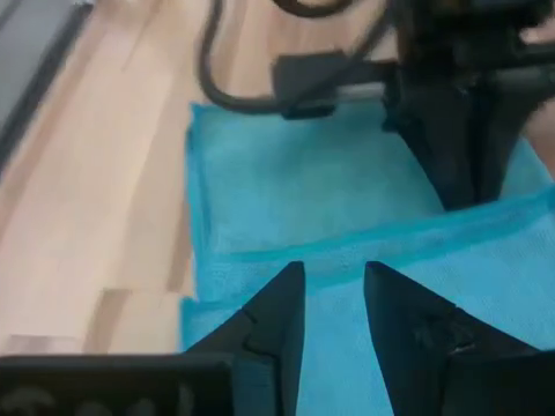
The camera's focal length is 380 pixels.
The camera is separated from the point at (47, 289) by 21 cm.
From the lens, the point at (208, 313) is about 19 cm away.
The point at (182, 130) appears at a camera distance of 26 cm.
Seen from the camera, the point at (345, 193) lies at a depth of 21 cm.
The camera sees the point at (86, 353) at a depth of 19 cm.
